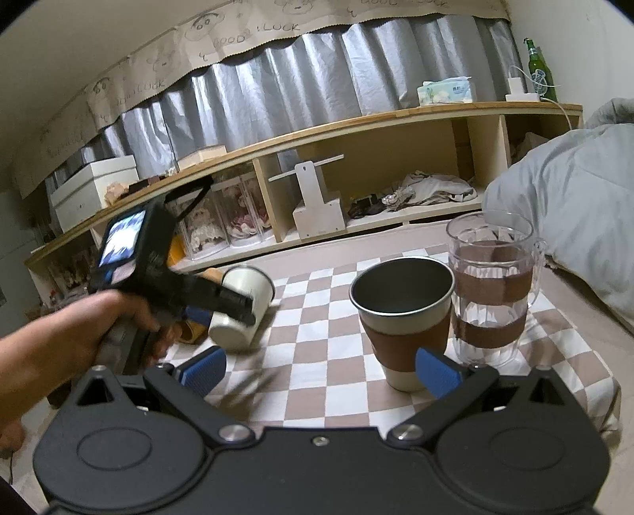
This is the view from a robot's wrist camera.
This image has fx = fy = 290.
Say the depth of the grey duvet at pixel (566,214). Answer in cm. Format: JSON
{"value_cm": 38.2}
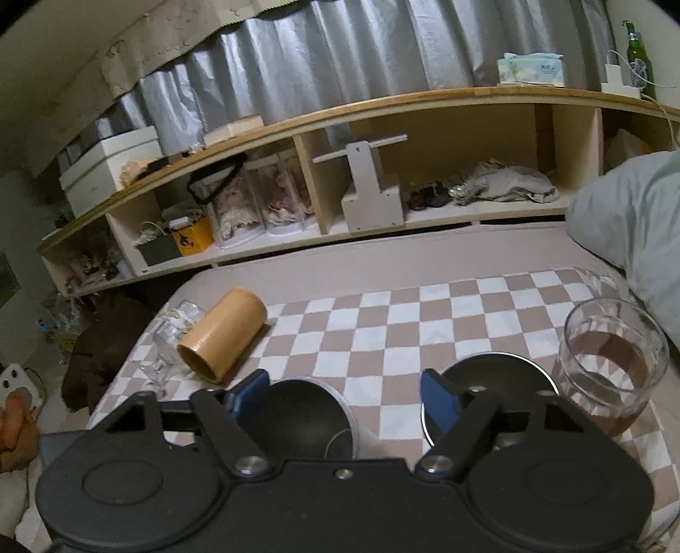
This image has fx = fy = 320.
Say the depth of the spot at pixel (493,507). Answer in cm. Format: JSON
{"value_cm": 4.0}
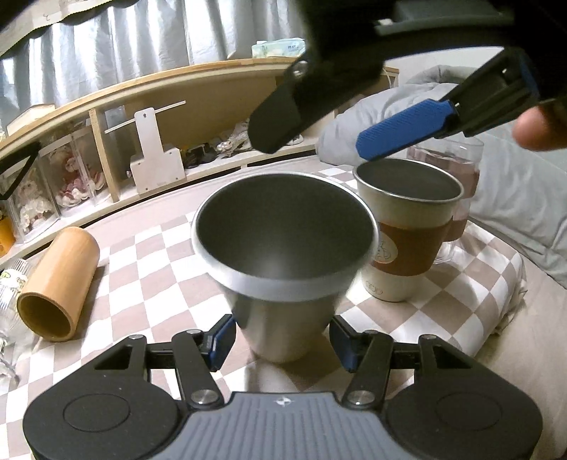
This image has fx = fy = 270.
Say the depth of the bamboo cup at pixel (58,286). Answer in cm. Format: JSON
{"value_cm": 17.8}
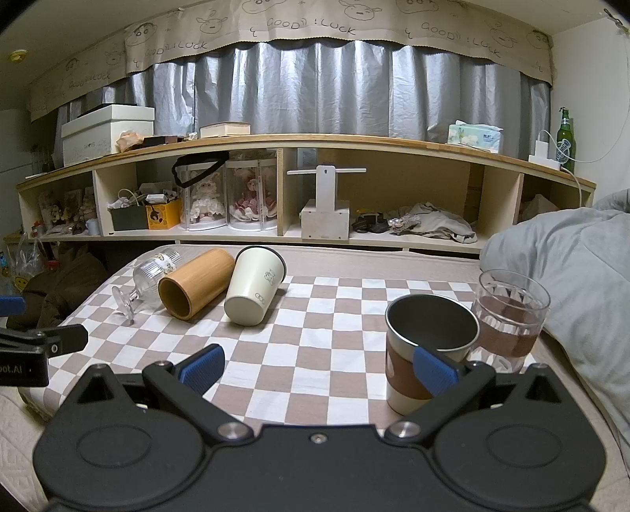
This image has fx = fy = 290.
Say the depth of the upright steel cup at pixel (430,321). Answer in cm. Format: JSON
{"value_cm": 27.0}
